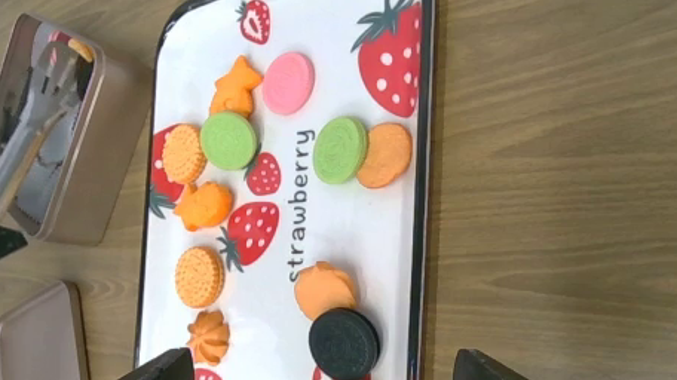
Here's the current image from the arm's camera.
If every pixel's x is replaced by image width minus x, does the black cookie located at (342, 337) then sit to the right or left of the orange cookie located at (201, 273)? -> left
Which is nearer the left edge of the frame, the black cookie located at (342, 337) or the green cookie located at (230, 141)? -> the green cookie
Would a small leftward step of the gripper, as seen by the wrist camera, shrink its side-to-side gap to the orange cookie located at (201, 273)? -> yes
